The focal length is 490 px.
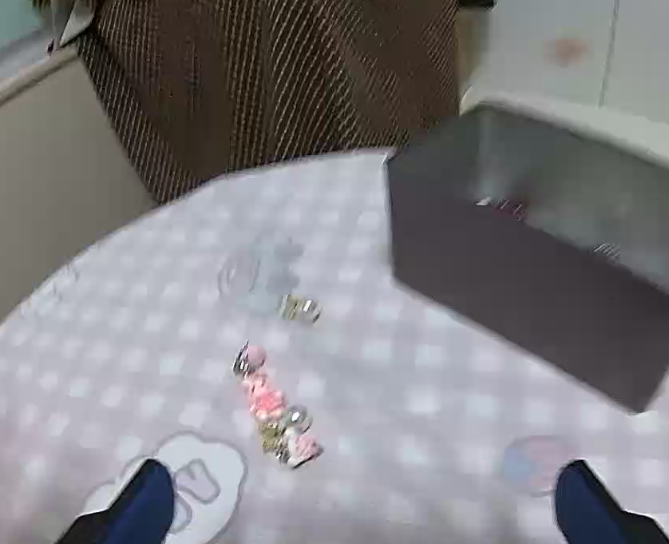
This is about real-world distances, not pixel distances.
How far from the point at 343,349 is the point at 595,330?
0.11 metres

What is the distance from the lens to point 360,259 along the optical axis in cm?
26.7

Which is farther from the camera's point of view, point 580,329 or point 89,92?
point 89,92

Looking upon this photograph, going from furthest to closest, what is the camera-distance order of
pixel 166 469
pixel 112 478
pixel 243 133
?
pixel 243 133, pixel 112 478, pixel 166 469

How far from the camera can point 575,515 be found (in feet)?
0.29

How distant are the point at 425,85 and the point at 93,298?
2.347ft

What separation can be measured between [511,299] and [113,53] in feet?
2.61

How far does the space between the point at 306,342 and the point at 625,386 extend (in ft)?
0.47

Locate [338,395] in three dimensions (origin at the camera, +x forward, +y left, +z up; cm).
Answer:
(20.3, -0.2, -5.1)

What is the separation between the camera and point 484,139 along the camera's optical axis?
0.852 ft

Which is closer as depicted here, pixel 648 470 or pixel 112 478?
pixel 648 470

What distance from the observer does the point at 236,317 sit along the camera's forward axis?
0.25 metres

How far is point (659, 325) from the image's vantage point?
0.471ft

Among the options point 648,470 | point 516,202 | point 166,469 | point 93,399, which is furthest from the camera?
point 516,202

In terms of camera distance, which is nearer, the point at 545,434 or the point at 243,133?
the point at 545,434

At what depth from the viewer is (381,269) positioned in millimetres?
259

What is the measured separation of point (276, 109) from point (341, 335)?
1.569 feet

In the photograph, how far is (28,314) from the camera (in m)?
0.28

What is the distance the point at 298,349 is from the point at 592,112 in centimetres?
118.5

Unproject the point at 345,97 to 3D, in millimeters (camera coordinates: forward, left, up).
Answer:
(607, -12, 224)

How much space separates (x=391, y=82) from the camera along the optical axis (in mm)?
731

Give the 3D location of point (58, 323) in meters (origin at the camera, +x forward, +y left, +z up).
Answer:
(0.264, 0.167, -0.026)

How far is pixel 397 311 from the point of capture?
235 millimetres
